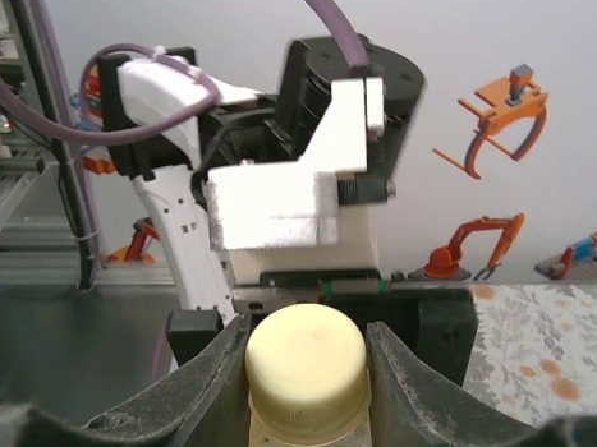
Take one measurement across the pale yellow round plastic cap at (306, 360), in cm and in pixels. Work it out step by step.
Physical size ≈ 3.3 cm
Opposite edges: (306, 304), (306, 434)
Size in pixels = 434 - 304 = 130 px
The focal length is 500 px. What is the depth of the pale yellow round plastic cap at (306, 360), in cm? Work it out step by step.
Distance from the camera = focal length · physical size / size in pixels = 500 · 3.3 / 130 = 12.7 cm
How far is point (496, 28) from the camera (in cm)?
68.0
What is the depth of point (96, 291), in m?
0.83
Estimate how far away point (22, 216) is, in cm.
98.6
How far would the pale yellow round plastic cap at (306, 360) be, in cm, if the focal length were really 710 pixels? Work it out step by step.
Distance from the camera = focal length · physical size / size in pixels = 710 · 3.3 / 130 = 18.0 cm
